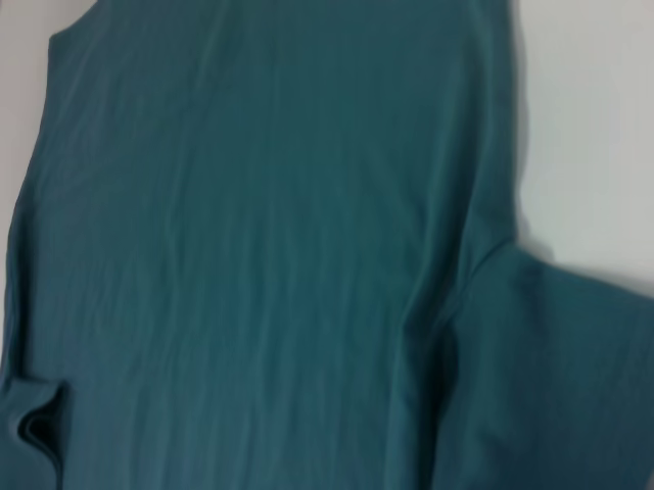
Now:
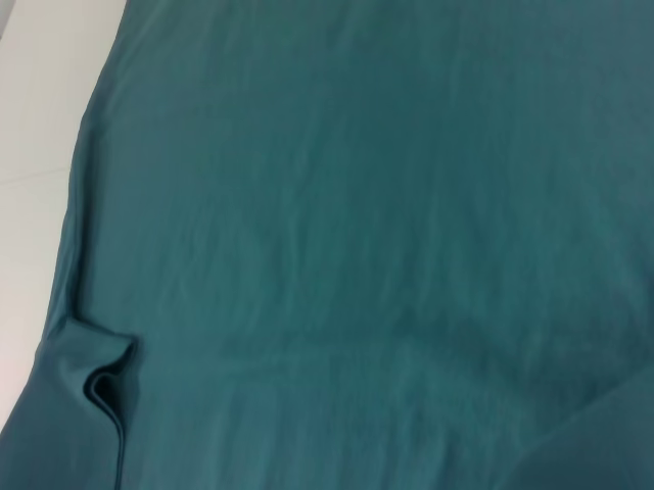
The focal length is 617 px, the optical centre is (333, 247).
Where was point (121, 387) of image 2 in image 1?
[57, 427]
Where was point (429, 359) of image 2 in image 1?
[276, 324]
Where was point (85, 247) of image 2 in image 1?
[25, 314]
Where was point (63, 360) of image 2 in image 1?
[11, 416]
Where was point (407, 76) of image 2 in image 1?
[245, 95]
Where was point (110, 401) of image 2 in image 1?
[46, 438]
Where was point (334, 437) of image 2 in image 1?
[213, 415]
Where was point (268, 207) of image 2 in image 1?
[155, 236]
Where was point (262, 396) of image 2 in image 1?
[159, 399]
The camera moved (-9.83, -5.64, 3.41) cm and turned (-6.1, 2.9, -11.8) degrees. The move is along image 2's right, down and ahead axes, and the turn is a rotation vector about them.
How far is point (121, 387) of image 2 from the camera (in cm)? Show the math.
Match in image 1: (57, 427)
Lens distortion: small
Without the rotation = (57, 427) rotated by (6.1, -2.9, 11.8) degrees = (0, 299)
Disparity in x = 0 − 121 = -121 px
Pixels from centre = 0 − 333 = -333 px
Depth = (focal length × move right − pixels from centre × move ahead) / disparity = (617 × (-9.83) − (-333) × 3.41) / (-121) = (-6065.11 − (-1135.53)) / (-121) = -4929.58 / (-121) = 40.7 cm
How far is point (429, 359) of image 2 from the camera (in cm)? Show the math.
Match in image 1: (276, 324)
Lens distortion: small
Without the rotation = (276, 324) rotated by (6.1, -2.9, 11.8) degrees = (237, 242)
Disparity in x = 237 − 429 = -192 px
Pixels from centre = 237 − 333 = -96 px
Depth = (focal length × move right − pixels from centre × move ahead) / disparity = (617 × (-9.83) − (-96) × 3.41) / (-192) = (-6065.11 − (-327.36)) / (-192) = -5737.75 / (-192) = 29.9 cm
